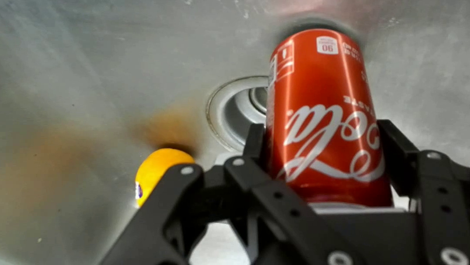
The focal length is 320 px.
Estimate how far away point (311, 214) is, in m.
0.084
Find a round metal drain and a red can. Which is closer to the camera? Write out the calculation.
Round metal drain: pixel (231, 126), depth ≈ 29.0 cm
Red can: pixel (326, 159), depth ≈ 12.6 cm
Compare the depths: 12.6 < 29.0
Closer to the camera: red can
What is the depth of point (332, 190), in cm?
12.0
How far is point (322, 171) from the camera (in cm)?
12.4
